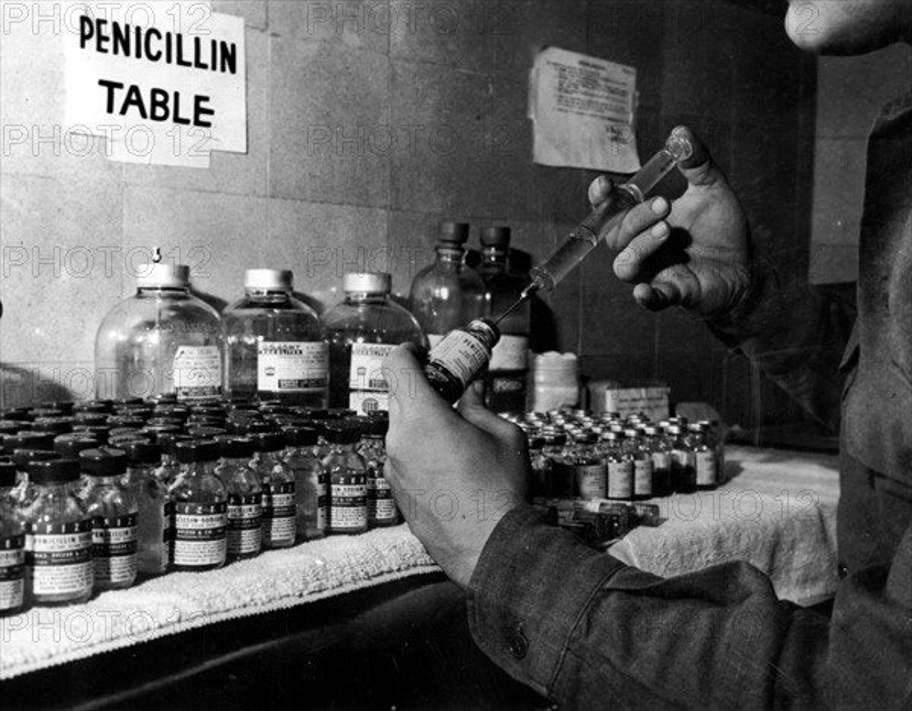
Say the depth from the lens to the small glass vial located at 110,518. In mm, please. 915 millimetres
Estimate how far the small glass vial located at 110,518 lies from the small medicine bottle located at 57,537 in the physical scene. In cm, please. 4.4 centimetres
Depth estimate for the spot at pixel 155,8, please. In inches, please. 49.9 inches
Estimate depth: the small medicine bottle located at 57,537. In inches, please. 34.5 inches
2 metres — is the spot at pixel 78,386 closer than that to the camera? yes
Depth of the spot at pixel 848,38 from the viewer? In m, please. 0.930 metres
